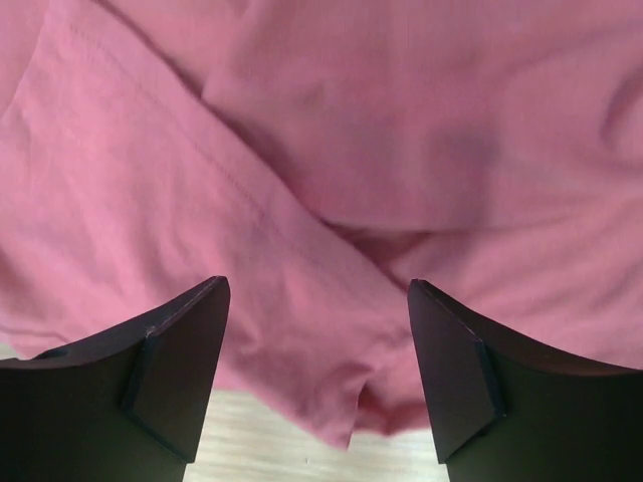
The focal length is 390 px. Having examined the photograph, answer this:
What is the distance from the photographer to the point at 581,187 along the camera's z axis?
0.137 metres

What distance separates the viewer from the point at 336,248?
0.170 m

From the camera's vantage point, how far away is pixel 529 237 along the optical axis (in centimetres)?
14.8

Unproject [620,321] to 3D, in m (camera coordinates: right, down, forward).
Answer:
(0.116, 0.032, 0.151)

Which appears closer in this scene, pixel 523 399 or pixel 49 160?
pixel 523 399

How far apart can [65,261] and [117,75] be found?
109mm

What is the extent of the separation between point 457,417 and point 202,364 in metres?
0.075

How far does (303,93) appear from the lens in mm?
149

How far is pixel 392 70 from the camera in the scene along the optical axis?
0.455 feet

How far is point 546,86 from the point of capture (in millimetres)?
129

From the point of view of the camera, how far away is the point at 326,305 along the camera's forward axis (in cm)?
18.2

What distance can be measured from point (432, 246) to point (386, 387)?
7.7 centimetres

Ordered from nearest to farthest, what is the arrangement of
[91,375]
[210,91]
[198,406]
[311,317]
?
[91,375] < [198,406] < [210,91] < [311,317]

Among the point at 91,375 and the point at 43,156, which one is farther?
the point at 43,156

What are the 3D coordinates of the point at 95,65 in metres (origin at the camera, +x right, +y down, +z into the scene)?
(-0.097, -0.075, 0.166)

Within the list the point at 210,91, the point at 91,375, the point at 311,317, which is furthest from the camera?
the point at 311,317

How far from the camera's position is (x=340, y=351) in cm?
19.0

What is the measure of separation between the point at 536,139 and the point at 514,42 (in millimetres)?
32

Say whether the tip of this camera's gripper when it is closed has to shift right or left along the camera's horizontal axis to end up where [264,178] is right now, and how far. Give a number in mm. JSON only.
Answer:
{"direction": "left", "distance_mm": 22}

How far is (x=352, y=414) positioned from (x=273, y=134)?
0.134 metres

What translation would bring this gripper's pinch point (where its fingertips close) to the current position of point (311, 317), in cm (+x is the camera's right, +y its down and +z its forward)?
(-0.2, 1.9, 3.8)

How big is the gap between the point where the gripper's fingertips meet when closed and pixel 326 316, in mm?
40

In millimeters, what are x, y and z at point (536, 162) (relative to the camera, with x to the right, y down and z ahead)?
(75, -28, 138)

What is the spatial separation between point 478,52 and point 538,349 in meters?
0.099

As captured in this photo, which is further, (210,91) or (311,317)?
(311,317)

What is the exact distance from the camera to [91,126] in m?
0.178

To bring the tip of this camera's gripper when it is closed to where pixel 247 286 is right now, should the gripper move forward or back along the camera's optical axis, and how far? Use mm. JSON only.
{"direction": "forward", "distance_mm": 40}
